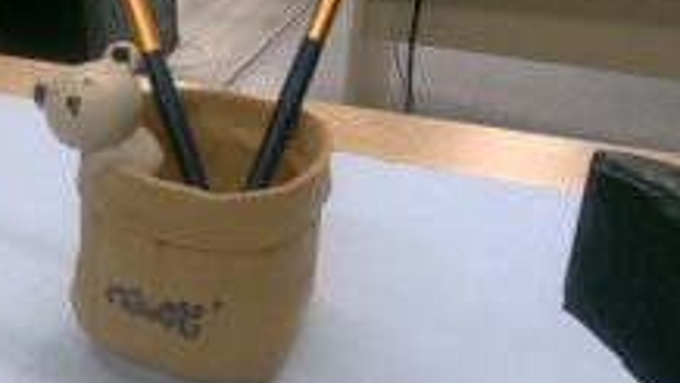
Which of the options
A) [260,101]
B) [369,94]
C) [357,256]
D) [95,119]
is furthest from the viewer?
[369,94]

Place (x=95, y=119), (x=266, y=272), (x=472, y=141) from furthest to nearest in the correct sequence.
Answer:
(x=472, y=141)
(x=266, y=272)
(x=95, y=119)

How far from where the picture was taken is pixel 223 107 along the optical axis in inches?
9.19

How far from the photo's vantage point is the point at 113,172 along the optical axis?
0.183 metres

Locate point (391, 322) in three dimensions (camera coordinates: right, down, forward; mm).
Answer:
(18, 49, 257)

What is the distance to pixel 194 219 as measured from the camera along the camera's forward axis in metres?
0.182

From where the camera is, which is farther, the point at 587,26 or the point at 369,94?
the point at 369,94

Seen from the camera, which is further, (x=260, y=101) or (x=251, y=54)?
(x=251, y=54)

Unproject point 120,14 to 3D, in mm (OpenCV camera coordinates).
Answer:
(-566, -460, 1686)

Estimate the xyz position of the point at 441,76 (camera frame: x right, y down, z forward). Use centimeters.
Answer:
(31.4, -37.1, 228.1)

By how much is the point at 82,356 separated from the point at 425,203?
0.174 m

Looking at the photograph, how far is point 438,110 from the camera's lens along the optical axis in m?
2.043

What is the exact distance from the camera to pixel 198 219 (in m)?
0.182

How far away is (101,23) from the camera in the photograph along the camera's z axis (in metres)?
1.558

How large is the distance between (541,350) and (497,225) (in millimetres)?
79

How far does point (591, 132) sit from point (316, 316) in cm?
188.1

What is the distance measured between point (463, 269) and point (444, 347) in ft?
0.159

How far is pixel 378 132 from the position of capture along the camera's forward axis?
43.1cm

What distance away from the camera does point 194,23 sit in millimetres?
2529

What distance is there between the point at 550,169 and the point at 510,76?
198.6cm

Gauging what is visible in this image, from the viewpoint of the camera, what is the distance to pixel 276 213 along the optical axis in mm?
186

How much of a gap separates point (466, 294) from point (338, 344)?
60mm
